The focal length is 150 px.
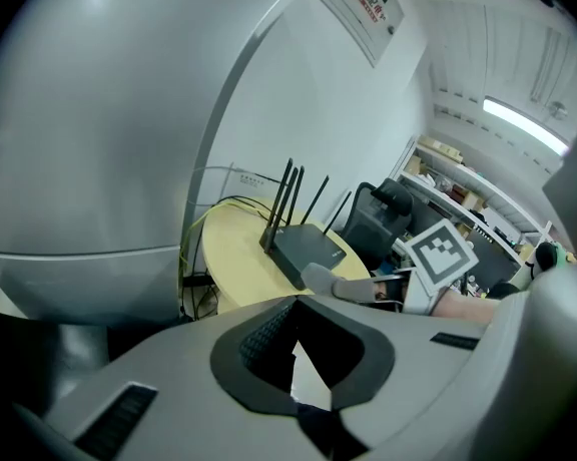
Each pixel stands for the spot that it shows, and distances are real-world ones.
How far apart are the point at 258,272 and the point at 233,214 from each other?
21.4 cm

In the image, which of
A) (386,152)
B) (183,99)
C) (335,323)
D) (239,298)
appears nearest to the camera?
(335,323)

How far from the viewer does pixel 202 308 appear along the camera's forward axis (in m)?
0.809

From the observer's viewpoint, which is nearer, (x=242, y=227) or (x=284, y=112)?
(x=242, y=227)

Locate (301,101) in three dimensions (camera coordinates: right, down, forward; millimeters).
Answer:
(45, -528, 495)

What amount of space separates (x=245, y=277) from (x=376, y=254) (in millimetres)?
1119

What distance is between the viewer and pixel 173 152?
0.623 ft

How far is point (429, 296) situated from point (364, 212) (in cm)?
103.3

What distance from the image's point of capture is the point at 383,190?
0.933 m

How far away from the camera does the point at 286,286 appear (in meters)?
0.328

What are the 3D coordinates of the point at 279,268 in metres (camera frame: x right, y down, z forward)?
(-0.020, 0.089, 0.355)

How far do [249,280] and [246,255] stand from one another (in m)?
0.069

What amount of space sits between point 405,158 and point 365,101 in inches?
60.96

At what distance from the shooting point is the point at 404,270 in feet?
0.480

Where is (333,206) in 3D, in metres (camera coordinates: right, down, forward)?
(0.338, -0.178, 1.106)

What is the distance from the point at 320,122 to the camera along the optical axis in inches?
23.68

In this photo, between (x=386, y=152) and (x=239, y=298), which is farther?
(x=386, y=152)

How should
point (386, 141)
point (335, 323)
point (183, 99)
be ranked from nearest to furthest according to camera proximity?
point (335, 323)
point (183, 99)
point (386, 141)

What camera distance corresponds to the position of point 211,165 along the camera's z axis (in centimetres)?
51.7

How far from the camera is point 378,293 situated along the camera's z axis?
169 millimetres

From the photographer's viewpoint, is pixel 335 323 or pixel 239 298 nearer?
pixel 335 323

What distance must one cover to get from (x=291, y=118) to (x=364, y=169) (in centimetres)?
75.8

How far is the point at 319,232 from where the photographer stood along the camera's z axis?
1.745 ft
